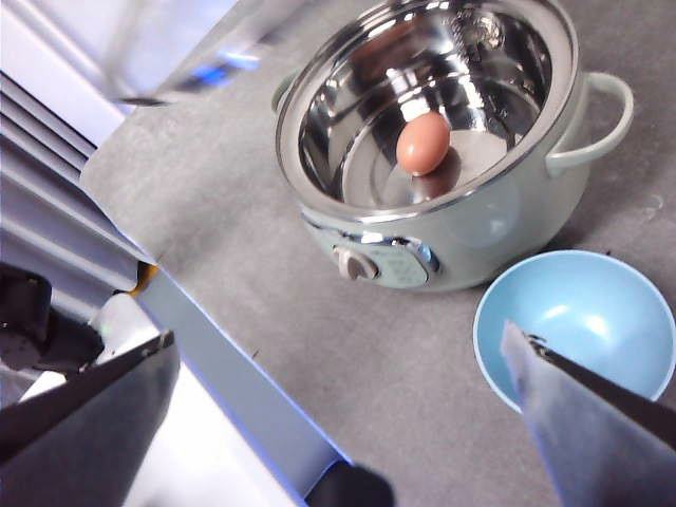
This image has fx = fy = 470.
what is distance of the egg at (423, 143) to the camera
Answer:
16 in
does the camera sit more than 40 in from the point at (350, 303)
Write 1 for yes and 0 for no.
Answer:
0
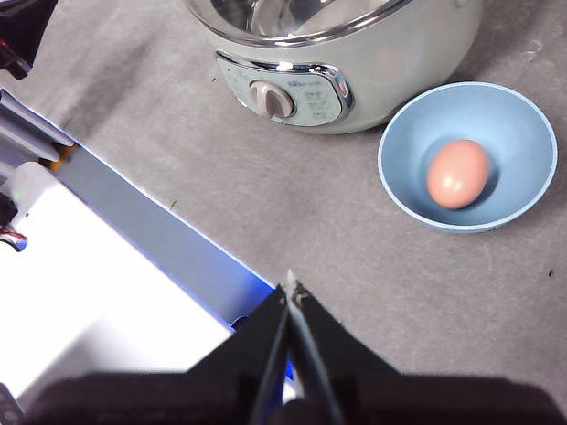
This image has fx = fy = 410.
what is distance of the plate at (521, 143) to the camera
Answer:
12 in
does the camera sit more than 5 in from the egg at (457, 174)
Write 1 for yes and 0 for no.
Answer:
1
